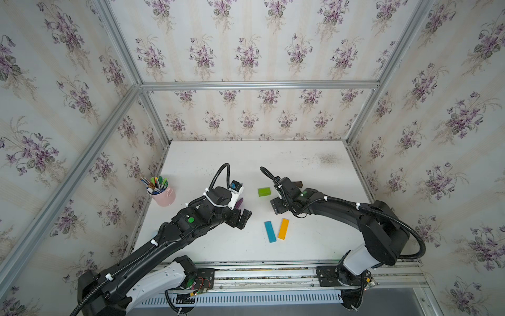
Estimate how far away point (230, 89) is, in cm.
101.2
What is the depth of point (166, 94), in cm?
102.1
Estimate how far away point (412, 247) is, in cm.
80.7
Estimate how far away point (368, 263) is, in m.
0.55
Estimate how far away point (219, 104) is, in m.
1.07
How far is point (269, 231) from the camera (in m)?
0.86
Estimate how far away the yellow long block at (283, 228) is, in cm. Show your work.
Opposite edges: (280, 239), (286, 218)
Actual size ≈ 9.4 cm
Apparent size = √((286 - 280)² + (239 - 218)²) = 22 px
Focal length ≈ 190 px
Distance = focal length · actual size / apparent size = 190 · 9.4 / 22 = 81.2 cm
